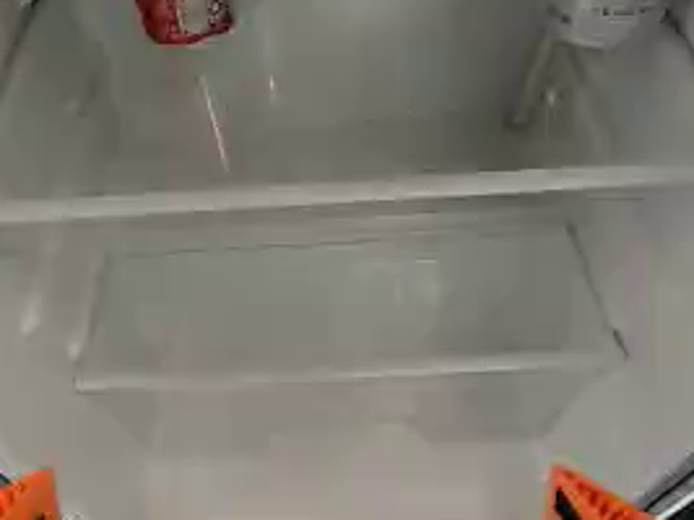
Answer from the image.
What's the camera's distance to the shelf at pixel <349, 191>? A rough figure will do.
31 cm.
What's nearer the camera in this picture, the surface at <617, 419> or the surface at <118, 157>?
The surface at <617, 419>.
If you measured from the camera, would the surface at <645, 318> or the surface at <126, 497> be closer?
The surface at <645, 318>.
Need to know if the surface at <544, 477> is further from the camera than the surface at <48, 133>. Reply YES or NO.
YES.
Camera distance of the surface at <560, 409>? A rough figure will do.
55 cm.
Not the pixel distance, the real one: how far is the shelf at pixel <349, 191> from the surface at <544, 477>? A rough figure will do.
41 cm.
